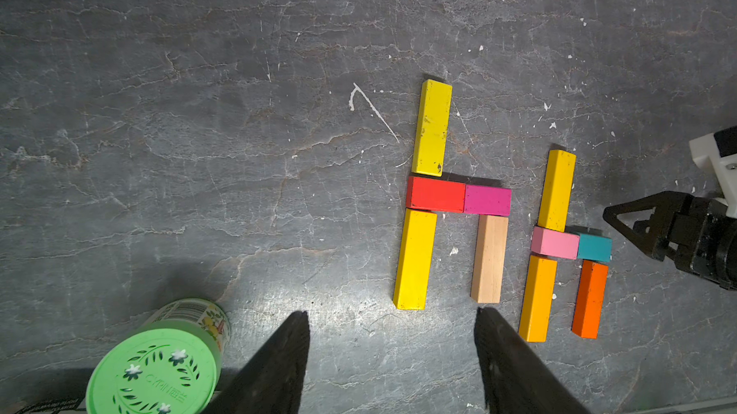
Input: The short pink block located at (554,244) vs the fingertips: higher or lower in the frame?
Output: higher
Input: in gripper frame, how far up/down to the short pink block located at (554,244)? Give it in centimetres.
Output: down 12.9
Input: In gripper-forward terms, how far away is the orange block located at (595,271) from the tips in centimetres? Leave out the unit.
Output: 19.8
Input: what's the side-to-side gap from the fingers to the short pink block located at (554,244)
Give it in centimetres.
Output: right 19.2
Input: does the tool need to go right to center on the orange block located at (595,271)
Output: yes
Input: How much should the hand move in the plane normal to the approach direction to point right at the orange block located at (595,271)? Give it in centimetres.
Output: right 25.8, down 17.5
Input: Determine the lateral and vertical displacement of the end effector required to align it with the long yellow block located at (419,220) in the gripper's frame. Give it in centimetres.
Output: right 2.7, down 7.3
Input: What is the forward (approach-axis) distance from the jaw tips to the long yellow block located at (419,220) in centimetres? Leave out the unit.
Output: 16.1
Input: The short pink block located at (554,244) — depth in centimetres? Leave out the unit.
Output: 32.7
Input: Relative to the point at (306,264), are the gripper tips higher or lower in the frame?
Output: lower
